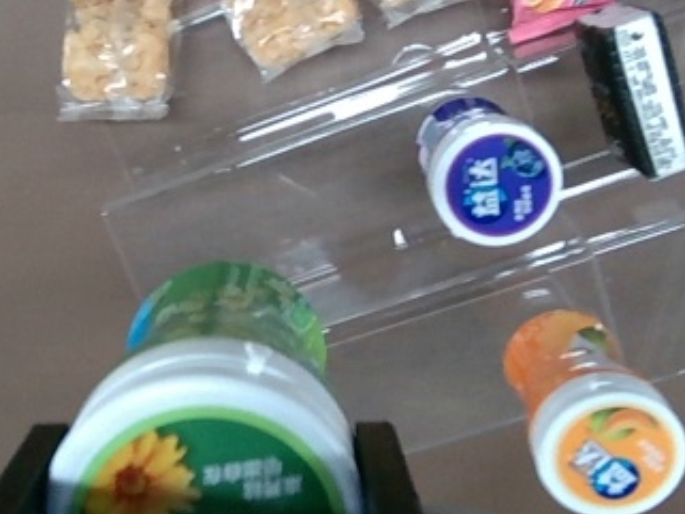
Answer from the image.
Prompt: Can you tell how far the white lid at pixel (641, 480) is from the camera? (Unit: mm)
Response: Around 310 mm.

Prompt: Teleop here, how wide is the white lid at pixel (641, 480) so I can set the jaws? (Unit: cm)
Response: It measures about 5.5 cm.

